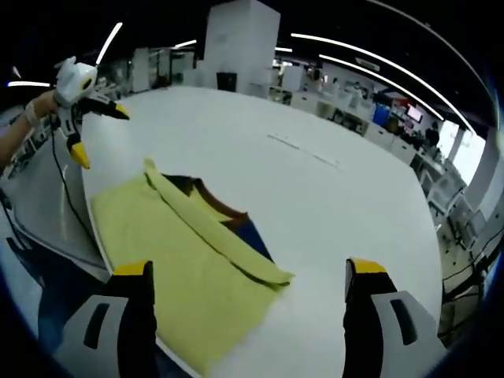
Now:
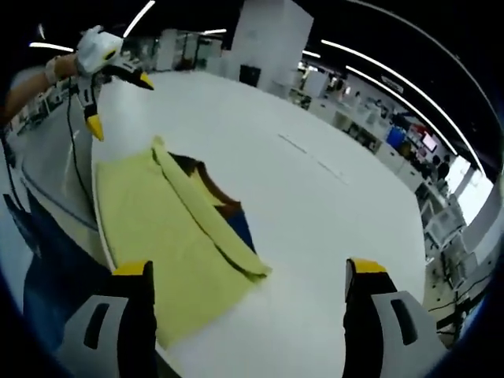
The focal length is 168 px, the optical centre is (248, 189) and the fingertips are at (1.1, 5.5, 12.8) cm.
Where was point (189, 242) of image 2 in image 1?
[201, 263]
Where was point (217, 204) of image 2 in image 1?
[224, 219]
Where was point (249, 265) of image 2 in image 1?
[269, 276]
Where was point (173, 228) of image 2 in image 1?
[183, 253]
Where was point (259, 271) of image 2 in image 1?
[281, 280]
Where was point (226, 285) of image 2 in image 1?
[249, 300]
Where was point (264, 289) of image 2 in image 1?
[289, 296]
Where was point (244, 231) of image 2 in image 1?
[257, 242]
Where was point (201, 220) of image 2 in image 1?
[210, 240]
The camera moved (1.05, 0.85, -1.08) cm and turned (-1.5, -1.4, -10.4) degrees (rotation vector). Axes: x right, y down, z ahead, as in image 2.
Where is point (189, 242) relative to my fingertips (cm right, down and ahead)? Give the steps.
Match in image 1: (201, 263)
Lens distortion: small
Corrected for the turn = (201, 263) rotated by (1.5, 1.4, 10.4) degrees = (194, 248)
Disparity in y = 248 - 242 = 6 px, too small to triangulate
Depth ≈ 21.6 cm
Right of the camera ≈ -8.3 cm
Down from the camera ≈ 7.4 cm
Offset = (right, down, depth) - fingertips = (-8.3, 7.4, 21.6) - (1.1, 5.5, 12.8) = (-9.4, 1.9, 8.8) cm
Is that point where the fingertips would close? no
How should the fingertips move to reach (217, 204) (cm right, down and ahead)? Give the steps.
Match in image 1: (224, 219)
Lens distortion: small
Corrected for the turn = (224, 219) rotated by (1.5, 1.4, 10.4) degrees = (224, 210)
Disparity in x = 224 - 217 = 7 px, too small to triangulate
Depth ≈ 28.0 cm
Right of the camera = (x - centre x) * depth / focal length = (217 - 248) * 28.0 / 168 = -5.2 cm
Down from the camera = (y - centre y) * depth / focal length = (204 - 189) * 28.0 / 168 = 2.5 cm
Offset = (right, down, depth) - fingertips = (-5.2, 2.5, 28.0) - (1.1, 5.5, 12.8) = (-6.3, -3.0, 15.2) cm
Is that point where the fingertips would close? no
